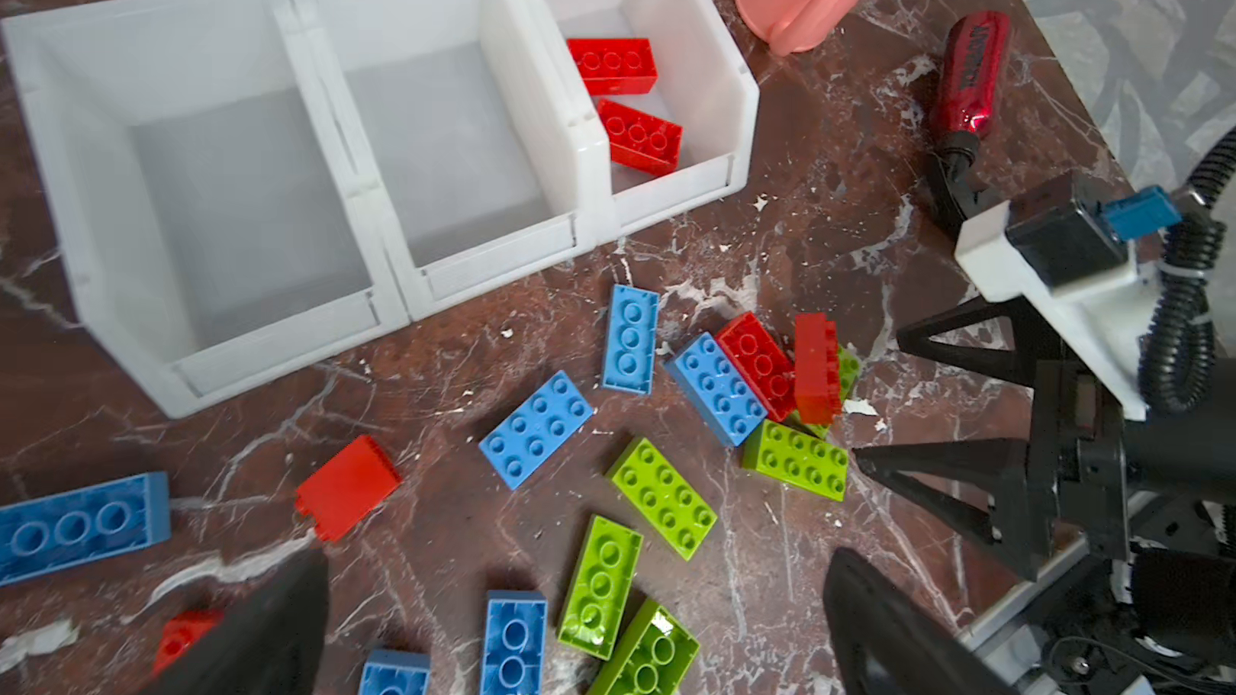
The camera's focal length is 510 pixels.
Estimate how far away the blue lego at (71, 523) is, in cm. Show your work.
True span ≈ 3.2 cm
Edge pixels: (64, 493), (81, 563)
Span in the image = √((81 - 64)² + (563 - 493)²) = 72 px
Distance from the camera = focal length · true span / span in the image = 510 · 3.2 / 72 = 22.7 cm
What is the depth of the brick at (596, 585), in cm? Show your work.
True span ≈ 3.4 cm
Edge pixels: (571, 579), (627, 594)
Span in the image = √((627 - 571)² + (594 - 579)²) = 58 px
Distance from the camera = focal length · true span / span in the image = 510 · 3.4 / 58 = 29.9 cm
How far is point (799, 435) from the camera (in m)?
0.34
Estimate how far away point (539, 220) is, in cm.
34.9
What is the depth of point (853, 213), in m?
0.42
